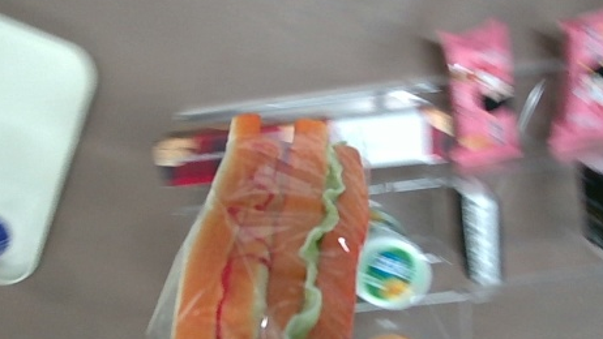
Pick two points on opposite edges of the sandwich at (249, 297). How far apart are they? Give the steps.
Actual size ≈ 4.7 cm
Edge pixels: (164, 285), (354, 312)
Size in pixels = √((354 - 164)² + (312 - 285)²) = 192 px
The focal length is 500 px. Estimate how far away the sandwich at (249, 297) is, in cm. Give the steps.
Distance from the camera = focal length × actual size / size in pixels = 500 × 4.7 / 192 = 12.2 cm
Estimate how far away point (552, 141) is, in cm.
48.3
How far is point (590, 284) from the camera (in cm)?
56.2
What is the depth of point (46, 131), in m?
0.515
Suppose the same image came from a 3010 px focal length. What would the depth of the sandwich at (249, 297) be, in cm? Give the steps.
Distance from the camera = focal length × actual size / size in pixels = 3010 × 4.7 / 192 = 73.7 cm
